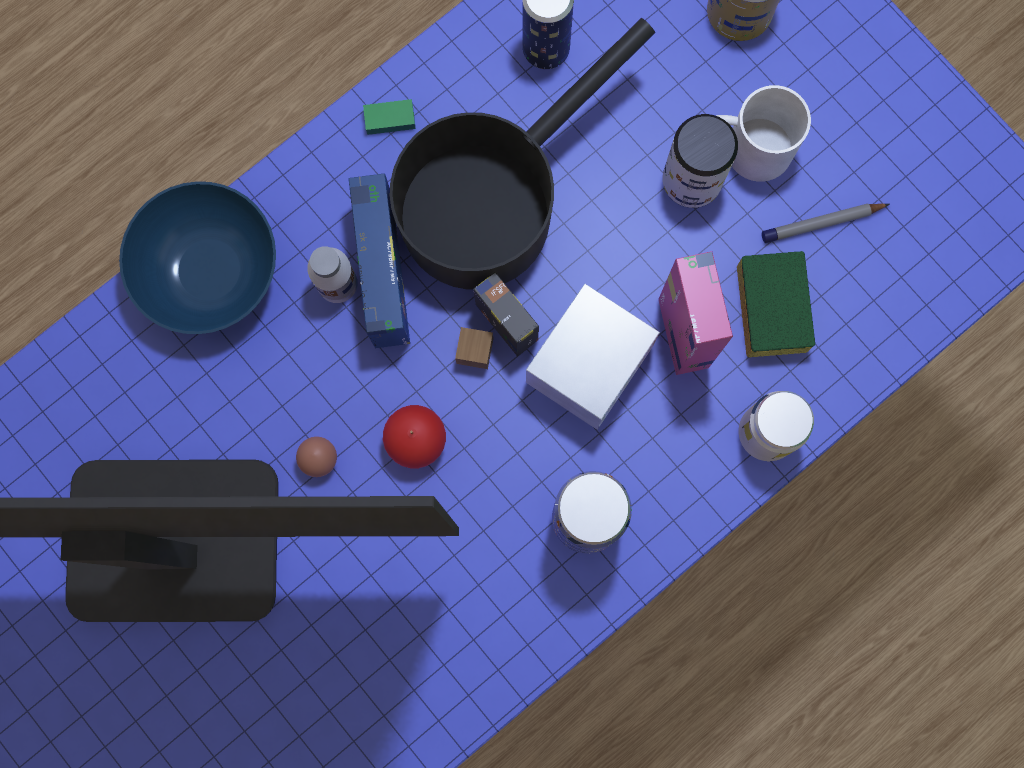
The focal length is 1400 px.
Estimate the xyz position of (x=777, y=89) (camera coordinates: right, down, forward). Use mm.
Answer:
(277, -307, 1464)

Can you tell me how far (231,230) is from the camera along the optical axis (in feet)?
5.02

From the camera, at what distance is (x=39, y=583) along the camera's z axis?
1482mm

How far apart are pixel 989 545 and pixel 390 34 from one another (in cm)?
139.0

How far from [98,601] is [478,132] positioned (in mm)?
638

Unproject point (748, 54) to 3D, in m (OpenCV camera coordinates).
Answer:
(0.264, -0.368, 1.568)

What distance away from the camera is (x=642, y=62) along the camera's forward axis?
1568mm

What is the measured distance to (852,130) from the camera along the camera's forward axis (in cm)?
155.3

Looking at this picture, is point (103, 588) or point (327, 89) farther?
point (327, 89)

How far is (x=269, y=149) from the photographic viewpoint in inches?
99.30

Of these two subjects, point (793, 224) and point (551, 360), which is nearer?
point (551, 360)

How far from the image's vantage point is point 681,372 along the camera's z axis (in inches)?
59.03

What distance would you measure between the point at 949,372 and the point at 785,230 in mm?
1047

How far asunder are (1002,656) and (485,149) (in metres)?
1.39

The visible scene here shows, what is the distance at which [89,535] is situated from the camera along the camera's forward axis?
1.21 meters

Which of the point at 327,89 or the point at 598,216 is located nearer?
the point at 598,216

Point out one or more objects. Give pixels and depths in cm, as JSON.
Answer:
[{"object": "box", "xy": [591, 356], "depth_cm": 143.2}, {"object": "marker", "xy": [821, 222], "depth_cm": 152.3}]

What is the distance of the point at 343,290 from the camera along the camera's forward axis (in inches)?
58.43
